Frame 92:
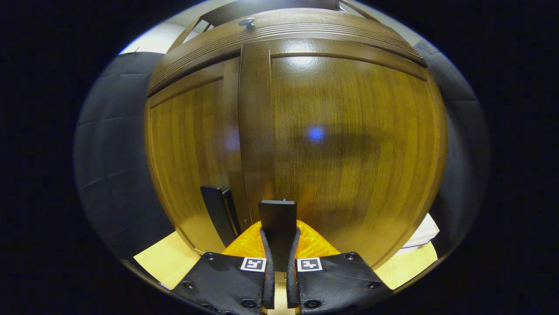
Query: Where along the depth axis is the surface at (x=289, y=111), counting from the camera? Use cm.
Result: approx. 12.8 centimeters
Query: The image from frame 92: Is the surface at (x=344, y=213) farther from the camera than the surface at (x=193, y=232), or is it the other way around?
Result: the surface at (x=193, y=232)
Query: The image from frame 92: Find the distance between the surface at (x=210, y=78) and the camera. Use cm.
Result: approx. 13.7 centimeters
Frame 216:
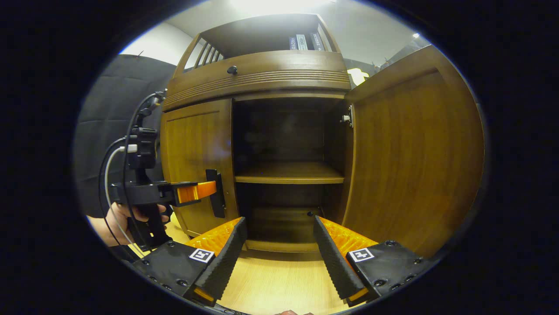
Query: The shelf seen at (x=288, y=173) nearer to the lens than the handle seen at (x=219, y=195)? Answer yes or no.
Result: no
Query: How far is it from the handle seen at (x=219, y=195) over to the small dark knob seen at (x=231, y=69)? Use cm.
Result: approx. 34.9 centimeters
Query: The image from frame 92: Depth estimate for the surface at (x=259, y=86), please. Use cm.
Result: approx. 12.5 centimeters
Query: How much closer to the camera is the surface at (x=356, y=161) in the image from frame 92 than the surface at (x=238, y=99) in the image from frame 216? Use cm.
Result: 16.7 centimeters
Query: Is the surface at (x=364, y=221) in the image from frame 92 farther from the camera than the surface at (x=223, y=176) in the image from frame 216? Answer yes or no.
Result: no
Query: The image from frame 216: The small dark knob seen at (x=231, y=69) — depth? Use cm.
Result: approx. 25.7 centimeters
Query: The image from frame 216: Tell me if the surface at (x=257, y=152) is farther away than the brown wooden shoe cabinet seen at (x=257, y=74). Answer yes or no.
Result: yes
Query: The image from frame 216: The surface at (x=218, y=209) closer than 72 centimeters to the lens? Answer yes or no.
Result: yes
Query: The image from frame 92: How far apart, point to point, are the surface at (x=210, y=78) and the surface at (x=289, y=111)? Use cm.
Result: approx. 12.3 centimeters
